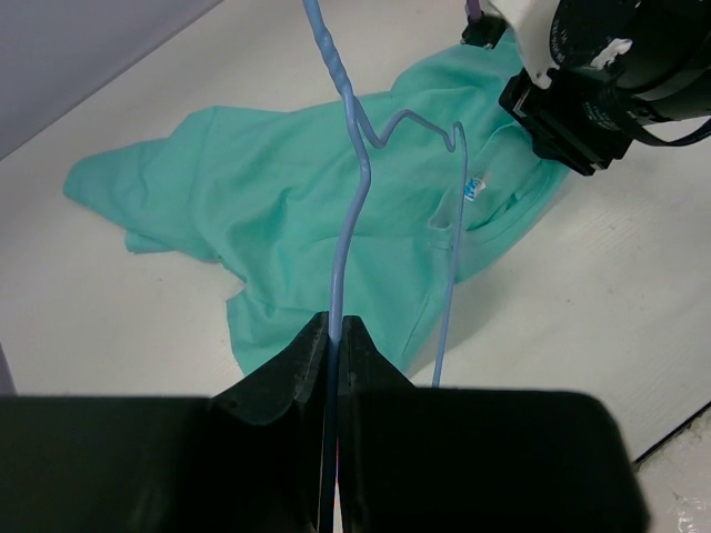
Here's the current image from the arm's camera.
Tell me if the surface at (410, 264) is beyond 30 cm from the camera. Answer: Yep
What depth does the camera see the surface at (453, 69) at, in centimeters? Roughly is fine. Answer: Around 42 cm
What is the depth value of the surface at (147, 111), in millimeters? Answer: Around 544 mm
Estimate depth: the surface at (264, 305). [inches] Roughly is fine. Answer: Around 16 in
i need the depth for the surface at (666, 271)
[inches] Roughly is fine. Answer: Around 14 in
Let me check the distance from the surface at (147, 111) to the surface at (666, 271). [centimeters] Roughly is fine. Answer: Around 59 cm
